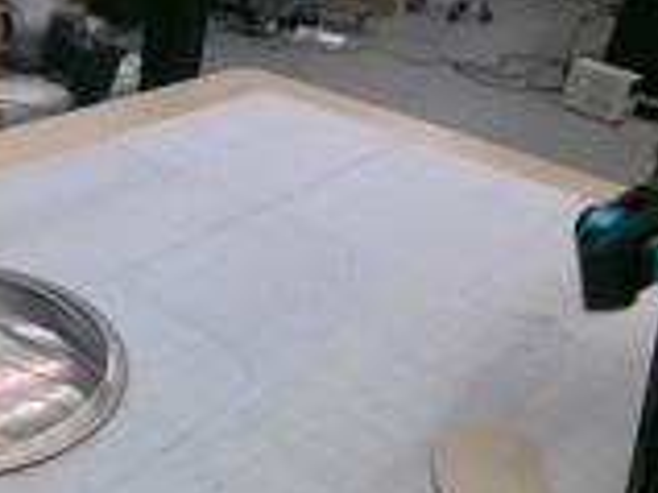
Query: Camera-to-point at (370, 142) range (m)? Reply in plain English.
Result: The distance between the lens and the point at (370, 142) is 0.711 m.
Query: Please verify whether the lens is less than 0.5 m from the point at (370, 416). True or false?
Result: True
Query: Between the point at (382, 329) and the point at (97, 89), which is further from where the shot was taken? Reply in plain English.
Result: Of the two, the point at (97, 89) and the point at (382, 329), the farther is the point at (97, 89).
